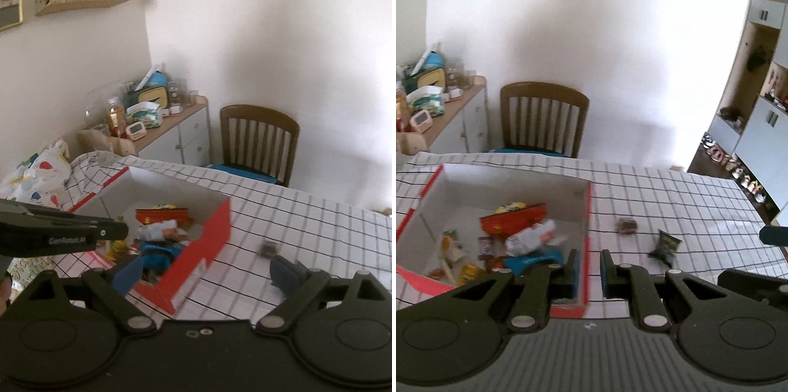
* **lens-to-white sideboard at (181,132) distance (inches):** 39.4
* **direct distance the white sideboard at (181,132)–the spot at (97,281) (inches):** 38.5
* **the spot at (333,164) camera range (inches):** 39.8
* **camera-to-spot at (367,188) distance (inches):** 38.0
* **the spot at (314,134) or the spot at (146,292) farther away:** spot at (314,134)
